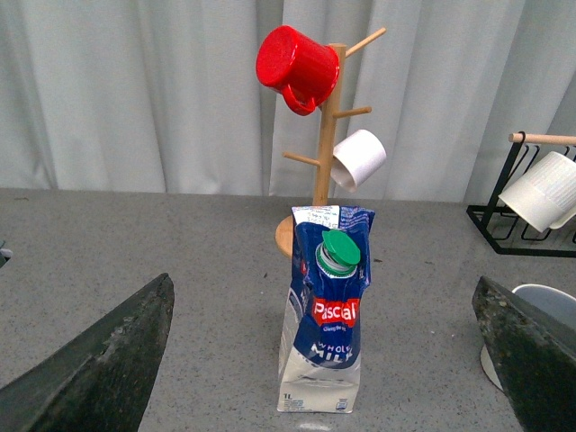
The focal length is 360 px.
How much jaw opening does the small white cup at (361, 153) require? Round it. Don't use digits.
Six centimetres
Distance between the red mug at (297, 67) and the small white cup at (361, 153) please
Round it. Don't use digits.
Seventeen centimetres
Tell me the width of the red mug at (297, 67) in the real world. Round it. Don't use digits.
Nine centimetres
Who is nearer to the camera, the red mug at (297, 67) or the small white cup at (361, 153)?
The red mug
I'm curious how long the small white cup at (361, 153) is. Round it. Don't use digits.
Nine centimetres
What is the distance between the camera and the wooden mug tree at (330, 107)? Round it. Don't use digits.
Forty-six centimetres
